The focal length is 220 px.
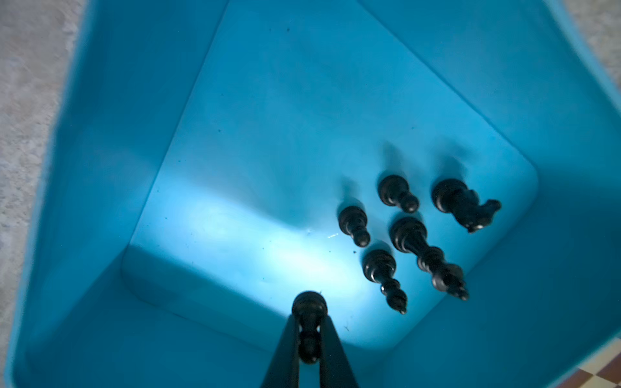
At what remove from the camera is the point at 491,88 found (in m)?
0.086

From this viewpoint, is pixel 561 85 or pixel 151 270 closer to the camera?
pixel 561 85

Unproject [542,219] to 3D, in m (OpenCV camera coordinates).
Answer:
(0.127, 0.010, 0.117)

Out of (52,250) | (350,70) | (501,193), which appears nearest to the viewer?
(52,250)

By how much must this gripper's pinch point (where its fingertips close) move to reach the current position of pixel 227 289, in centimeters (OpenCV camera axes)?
(-4.8, 0.1, 4.0)

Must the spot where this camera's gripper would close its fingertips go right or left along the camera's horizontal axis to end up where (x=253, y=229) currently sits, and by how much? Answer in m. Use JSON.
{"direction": "left", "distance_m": 0.029}

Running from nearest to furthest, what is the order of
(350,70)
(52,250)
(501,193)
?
(52,250) → (350,70) → (501,193)

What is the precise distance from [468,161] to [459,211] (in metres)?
0.031

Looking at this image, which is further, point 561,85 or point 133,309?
point 133,309

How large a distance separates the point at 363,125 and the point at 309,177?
1.41 inches

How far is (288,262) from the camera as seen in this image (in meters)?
0.130

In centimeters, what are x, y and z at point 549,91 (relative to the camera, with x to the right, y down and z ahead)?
(7.7, -3.2, 6.9)

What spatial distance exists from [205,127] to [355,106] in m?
0.072

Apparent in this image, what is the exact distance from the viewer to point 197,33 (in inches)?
3.11

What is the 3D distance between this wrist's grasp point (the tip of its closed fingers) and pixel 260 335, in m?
0.071

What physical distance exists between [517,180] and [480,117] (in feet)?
0.140

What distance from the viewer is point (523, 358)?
0.324 ft

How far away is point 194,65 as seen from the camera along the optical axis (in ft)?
0.293

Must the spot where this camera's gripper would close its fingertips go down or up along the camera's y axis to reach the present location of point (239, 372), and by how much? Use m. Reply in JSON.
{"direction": "down", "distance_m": 0.046}

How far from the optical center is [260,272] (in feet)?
0.433

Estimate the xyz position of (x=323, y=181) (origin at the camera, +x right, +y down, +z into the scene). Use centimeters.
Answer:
(0.9, -0.9, 11.5)

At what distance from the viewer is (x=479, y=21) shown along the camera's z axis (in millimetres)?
63

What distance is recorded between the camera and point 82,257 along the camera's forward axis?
8.2cm

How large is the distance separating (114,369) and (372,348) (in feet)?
0.494

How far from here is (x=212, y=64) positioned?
95 millimetres

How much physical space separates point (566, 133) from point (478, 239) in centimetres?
6.8

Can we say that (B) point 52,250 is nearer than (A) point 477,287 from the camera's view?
Yes
